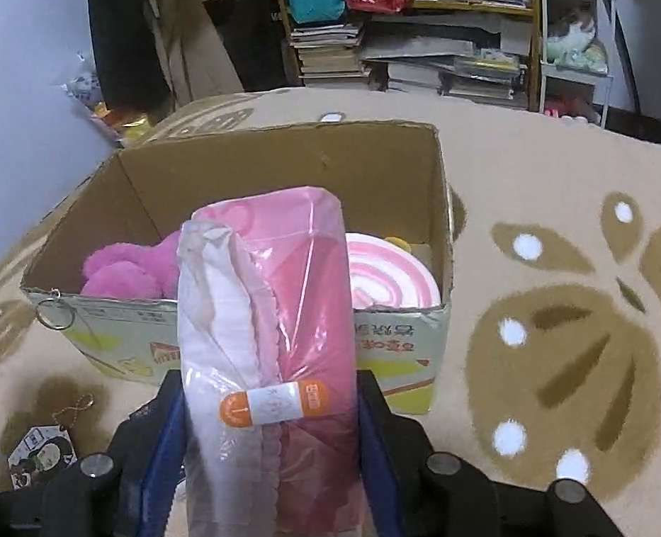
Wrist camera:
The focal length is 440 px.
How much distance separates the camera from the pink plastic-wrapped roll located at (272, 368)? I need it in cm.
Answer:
Around 10.4 cm
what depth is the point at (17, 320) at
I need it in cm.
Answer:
Around 36.1 cm
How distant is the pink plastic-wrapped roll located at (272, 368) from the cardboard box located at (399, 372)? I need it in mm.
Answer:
Around 124 mm
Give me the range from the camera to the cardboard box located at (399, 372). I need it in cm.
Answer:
Around 21.4 cm
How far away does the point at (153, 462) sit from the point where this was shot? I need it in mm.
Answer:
Around 75 mm
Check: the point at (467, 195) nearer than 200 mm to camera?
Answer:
No
